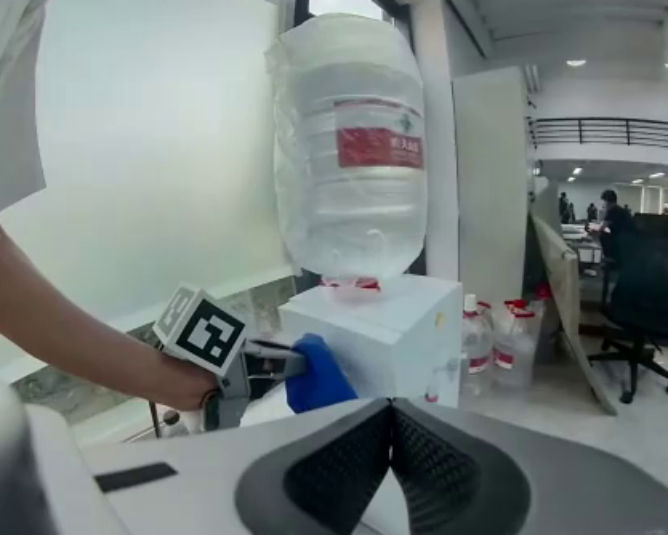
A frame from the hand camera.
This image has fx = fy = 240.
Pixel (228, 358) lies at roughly twenty-four centimetres from the camera.
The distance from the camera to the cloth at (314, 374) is thirty-two centimetres.
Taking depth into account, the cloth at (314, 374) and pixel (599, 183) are seven hundred forty-three centimetres apart.
